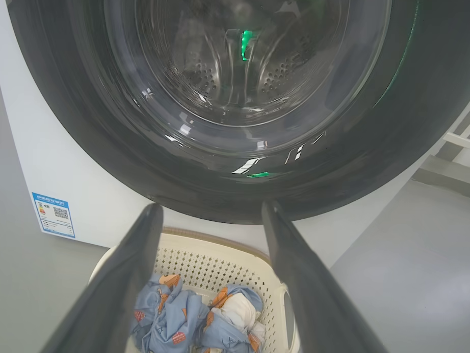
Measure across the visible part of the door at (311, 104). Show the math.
True size ≈ 46.1 cm
Opposite edges: (49, 104), (465, 104)
Size in the image = 465 − 49 = 416 px
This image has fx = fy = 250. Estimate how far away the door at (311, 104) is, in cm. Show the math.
Distance from the camera = focal length × true size / size in the image = 250 × 46.1 / 416 = 27.7 cm
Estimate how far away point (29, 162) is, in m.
0.398
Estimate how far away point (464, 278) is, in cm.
76.7
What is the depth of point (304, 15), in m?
0.281
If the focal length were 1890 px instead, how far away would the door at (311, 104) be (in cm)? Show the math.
Distance from the camera = focal length × true size / size in the image = 1890 × 46.1 / 416 = 209.4 cm
